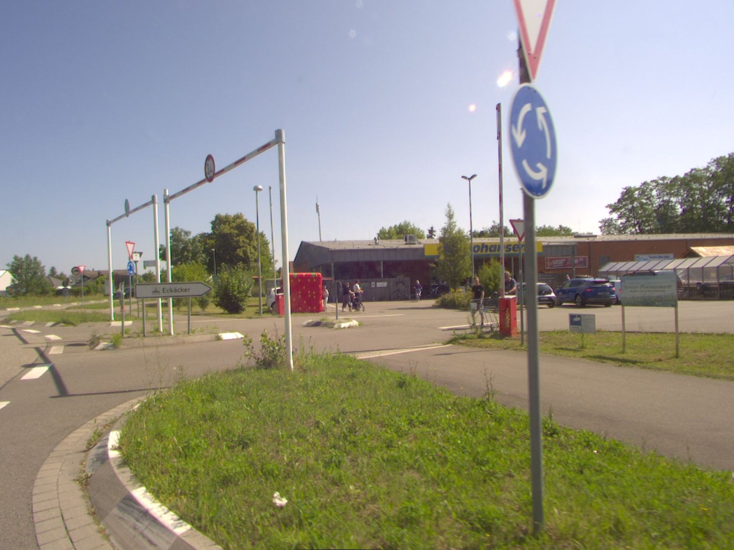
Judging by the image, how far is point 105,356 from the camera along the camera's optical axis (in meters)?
9.26

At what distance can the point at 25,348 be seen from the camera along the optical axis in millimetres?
10128

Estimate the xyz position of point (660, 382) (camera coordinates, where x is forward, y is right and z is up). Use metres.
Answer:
(7.10, 4.44, -1.58)

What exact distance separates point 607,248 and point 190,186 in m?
52.5

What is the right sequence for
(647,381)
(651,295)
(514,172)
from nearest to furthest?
(514,172) → (647,381) → (651,295)

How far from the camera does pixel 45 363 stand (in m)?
8.30

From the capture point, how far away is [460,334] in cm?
1346

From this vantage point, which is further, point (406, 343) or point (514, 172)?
point (406, 343)

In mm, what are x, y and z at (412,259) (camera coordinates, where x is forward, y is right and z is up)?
(41338, 4053, 1391)

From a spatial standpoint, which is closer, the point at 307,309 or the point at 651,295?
the point at 651,295

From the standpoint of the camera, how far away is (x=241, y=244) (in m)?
63.2

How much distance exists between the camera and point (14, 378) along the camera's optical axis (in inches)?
274

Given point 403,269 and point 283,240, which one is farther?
point 403,269

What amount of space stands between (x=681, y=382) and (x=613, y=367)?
128cm

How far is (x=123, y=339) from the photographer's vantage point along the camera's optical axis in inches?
423

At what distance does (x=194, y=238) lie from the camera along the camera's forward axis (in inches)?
2274

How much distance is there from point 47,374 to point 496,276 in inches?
923

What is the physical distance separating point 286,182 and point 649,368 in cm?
706

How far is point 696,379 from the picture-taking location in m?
7.34

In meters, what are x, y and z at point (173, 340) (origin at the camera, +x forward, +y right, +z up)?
(11.52, -5.10, -1.65)

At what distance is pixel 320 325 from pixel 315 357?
7779mm

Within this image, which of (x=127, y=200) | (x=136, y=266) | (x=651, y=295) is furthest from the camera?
(x=136, y=266)

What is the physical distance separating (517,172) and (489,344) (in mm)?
9195
